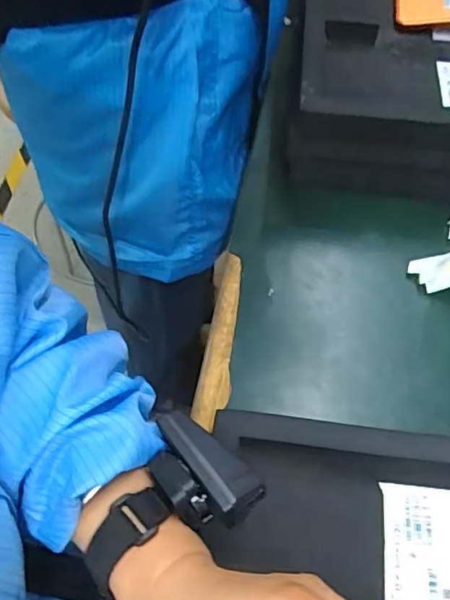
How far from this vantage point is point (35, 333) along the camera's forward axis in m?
0.313

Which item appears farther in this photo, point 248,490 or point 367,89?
point 367,89

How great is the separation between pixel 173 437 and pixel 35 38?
0.336 m

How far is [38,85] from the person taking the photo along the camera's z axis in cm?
47.7

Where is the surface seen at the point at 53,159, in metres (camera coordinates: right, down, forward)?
(-0.167, -0.134, 0.548)

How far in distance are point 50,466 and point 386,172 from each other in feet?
1.249

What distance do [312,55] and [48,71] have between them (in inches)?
8.91

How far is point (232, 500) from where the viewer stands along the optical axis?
0.920 feet

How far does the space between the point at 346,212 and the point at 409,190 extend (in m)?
0.064

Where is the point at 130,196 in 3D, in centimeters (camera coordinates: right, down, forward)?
(-9.4, -10.1, 55.9)

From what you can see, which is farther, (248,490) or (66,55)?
(66,55)

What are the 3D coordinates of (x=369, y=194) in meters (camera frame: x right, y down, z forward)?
(0.138, -0.097, 0.523)

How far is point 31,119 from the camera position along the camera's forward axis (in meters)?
0.517

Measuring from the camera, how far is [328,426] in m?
0.382

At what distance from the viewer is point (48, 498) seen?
0.298m

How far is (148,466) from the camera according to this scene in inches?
11.75

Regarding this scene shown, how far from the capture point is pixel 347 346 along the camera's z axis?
44.5 cm

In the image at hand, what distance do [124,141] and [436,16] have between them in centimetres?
32.9

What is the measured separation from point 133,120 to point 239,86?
120mm

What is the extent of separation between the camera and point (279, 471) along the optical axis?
14.52 inches
